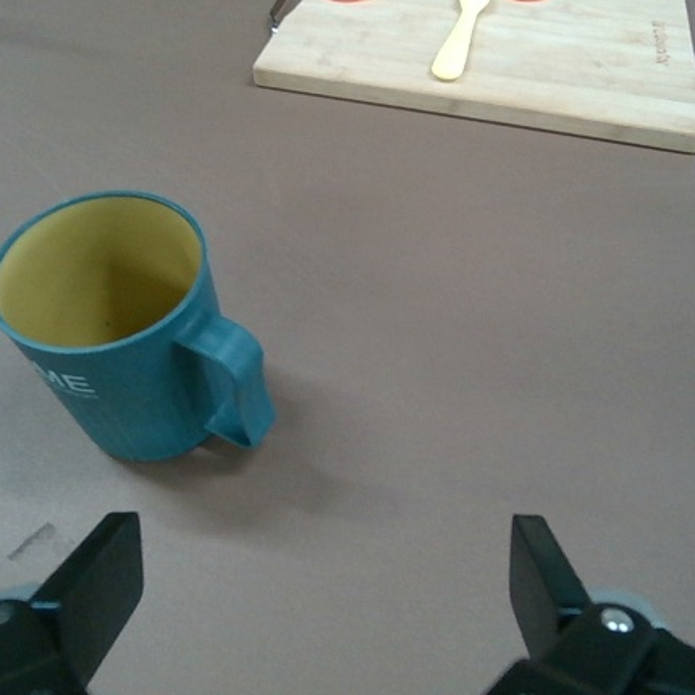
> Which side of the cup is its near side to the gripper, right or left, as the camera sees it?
right
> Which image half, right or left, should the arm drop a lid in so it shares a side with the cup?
left
